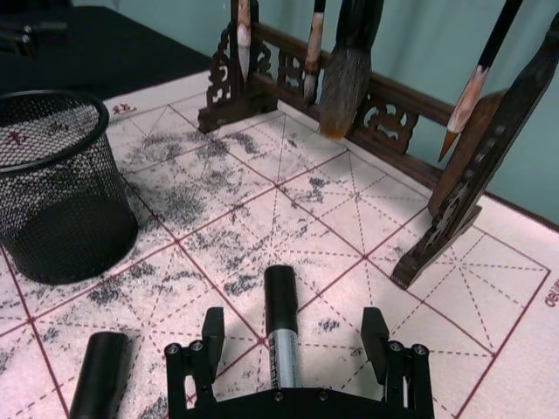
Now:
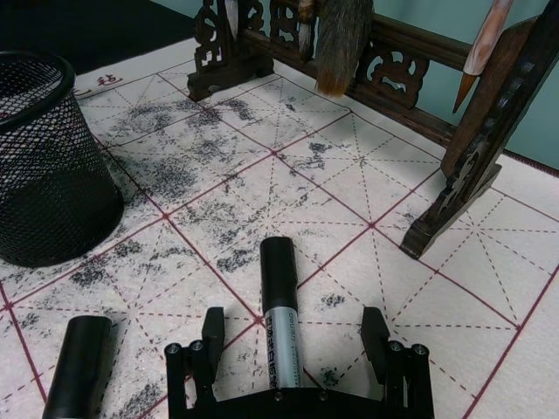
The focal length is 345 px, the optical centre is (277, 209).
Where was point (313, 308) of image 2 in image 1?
[311, 331]
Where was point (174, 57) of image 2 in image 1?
[184, 90]
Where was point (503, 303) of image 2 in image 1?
[481, 332]
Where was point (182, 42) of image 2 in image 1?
[193, 76]
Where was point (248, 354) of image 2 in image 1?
[252, 372]
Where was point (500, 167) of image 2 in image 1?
[480, 208]
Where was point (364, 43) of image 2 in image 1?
[362, 96]
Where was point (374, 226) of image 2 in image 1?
[367, 258]
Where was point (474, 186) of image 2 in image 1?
[457, 225]
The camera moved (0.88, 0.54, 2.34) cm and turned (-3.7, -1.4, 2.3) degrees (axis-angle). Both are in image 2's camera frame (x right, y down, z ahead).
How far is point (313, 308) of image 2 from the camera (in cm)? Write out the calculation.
Match in image 1: (311, 331)
Lens distortion: small
Without the rotation = (311, 331) rotated by (3.7, 1.4, -2.3) degrees = (323, 305)
Shift in x = 323 − 313 = 10 px
Pixels from centre = 323 − 277 = 46 px
Depth = (focal length × move right − pixels from centre × move ahead) ÷ shift = (345 × 0.88 − 46 × 2.34) ÷ 10 = (303.6 − 107.64) ÷ 10 = 195.96 ÷ 10 = 19.6 cm
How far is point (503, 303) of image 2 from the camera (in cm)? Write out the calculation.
Match in image 1: (481, 332)
Lens distortion: small
Without the rotation = (481, 332) rotated by (3.7, 1.4, -2.3) degrees = (493, 301)
Shift in x = 493 − 503 = -10 px
Pixels from centre = 493 − 277 = 216 px
Depth = (focal length × move right − pixels from centre × move ahead) ÷ shift = (345 × 0.88 − 216 × 2.34) ÷ (-10) = (303.6 − 505.44) ÷ (-10) = -201.84 ÷ (-10) = 20.2 cm
